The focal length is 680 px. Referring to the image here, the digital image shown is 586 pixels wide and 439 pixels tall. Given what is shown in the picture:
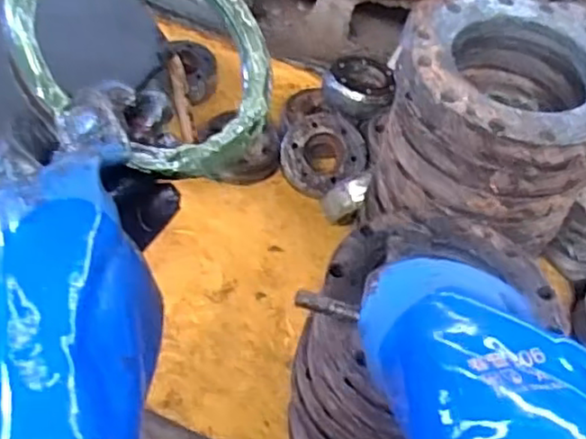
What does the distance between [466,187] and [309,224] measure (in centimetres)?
39.6

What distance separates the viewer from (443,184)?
638 millimetres

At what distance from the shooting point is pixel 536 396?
0.311 metres

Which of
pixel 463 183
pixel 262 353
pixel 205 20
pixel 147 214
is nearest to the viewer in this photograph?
pixel 147 214

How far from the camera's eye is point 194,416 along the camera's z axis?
0.802 metres

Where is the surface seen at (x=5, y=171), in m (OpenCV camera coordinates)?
(-0.129, -0.022, 0.296)

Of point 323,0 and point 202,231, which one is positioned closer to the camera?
point 202,231

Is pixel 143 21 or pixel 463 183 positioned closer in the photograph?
pixel 463 183

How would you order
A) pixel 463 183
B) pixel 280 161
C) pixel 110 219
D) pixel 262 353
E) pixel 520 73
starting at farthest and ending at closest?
pixel 280 161
pixel 262 353
pixel 520 73
pixel 463 183
pixel 110 219

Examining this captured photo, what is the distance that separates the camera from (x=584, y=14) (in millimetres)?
1069

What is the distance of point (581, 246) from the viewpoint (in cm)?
92.5

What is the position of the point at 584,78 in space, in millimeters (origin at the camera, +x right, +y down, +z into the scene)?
(267, -130, 635)

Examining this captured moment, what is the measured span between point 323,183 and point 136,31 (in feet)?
1.119

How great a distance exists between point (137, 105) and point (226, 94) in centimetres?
79.2

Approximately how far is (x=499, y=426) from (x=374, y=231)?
1.131 feet

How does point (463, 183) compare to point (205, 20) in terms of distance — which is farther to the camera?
point (205, 20)

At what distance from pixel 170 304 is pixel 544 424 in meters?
0.655

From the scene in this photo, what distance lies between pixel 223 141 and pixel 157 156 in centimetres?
4.3

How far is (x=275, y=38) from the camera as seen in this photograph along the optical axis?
1.178 metres

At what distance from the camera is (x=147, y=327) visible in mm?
288

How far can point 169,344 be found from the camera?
84.5 cm

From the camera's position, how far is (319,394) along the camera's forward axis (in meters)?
0.638

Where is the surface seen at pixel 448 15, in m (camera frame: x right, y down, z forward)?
(0.150, -0.197, 0.657)
